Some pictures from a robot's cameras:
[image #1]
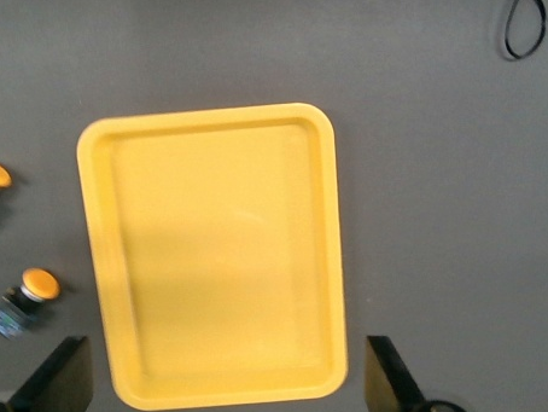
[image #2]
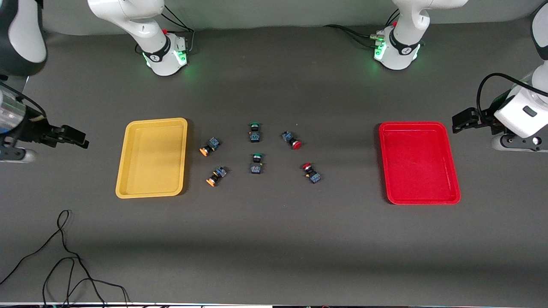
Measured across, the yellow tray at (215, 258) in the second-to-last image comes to 267 mm.
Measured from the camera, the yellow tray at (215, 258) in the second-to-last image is 532 mm away.
